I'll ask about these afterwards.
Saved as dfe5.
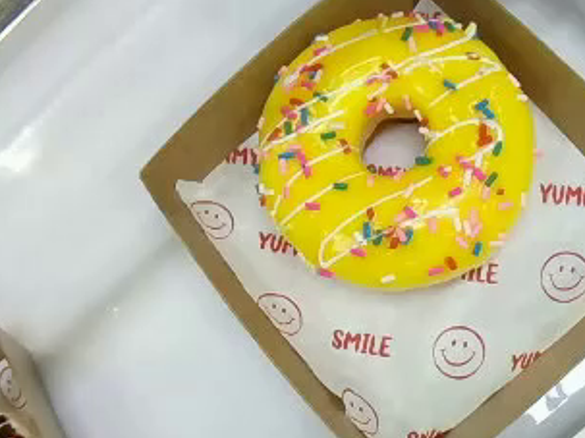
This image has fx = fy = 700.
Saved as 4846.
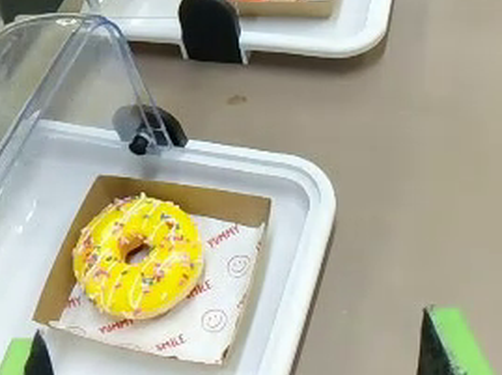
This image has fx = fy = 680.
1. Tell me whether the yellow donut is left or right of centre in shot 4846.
left
